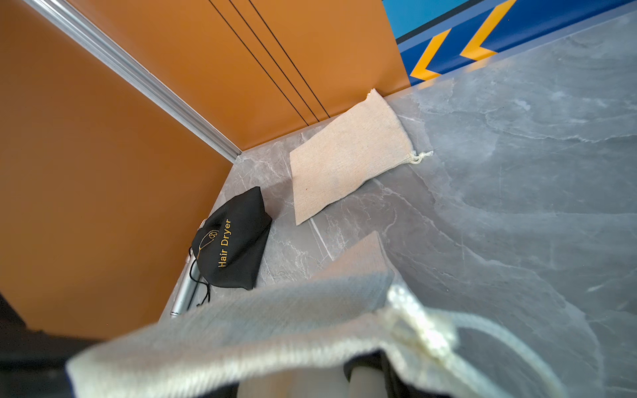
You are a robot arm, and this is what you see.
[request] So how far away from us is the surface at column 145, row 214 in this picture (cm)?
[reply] 61.3 centimetres.
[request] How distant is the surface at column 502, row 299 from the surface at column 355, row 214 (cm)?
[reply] approx 19.7 centimetres
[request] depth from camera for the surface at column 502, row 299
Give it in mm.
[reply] Its depth is about 211 millimetres.
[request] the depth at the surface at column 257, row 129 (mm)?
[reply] I'd say 703 millimetres.
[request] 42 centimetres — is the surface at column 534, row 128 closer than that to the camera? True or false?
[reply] True
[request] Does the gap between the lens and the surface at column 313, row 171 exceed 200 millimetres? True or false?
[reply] True
